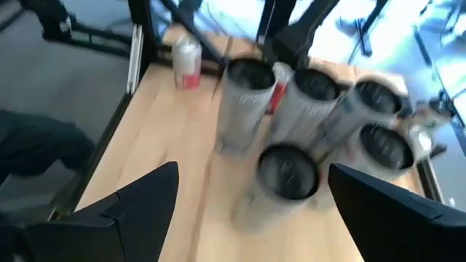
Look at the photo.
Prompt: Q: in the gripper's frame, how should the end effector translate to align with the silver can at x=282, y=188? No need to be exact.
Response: 3 centimeters to the right, 7 centimeters down

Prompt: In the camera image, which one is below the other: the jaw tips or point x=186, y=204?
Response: point x=186, y=204

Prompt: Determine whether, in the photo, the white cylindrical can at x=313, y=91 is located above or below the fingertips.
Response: above

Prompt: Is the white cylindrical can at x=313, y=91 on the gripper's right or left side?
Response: right

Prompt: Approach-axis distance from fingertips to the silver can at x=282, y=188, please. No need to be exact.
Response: 9 centimeters

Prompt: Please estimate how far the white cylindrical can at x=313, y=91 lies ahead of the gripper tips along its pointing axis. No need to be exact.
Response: 15 centimeters

